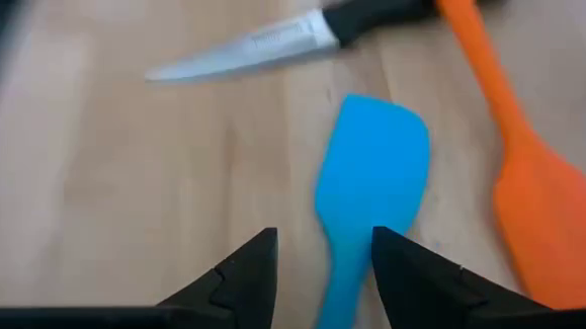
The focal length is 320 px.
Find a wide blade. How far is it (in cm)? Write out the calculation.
Position in the image: (301, 36)
Edges: (146, 77), (329, 28)
Span in the image = √((329 − 146)² + (77 − 28)²) = 189 px
Real span ≈ 8.4 cm
Distance from the camera = focal length × real span / span in the image = 320 × 8.4 / 189 = 14.2 cm
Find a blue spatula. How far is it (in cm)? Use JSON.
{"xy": [374, 167], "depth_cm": 11.5}
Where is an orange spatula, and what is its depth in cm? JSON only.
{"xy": [555, 217], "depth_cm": 10.4}
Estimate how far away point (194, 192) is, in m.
0.119
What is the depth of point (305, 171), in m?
0.121
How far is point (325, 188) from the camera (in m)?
0.114
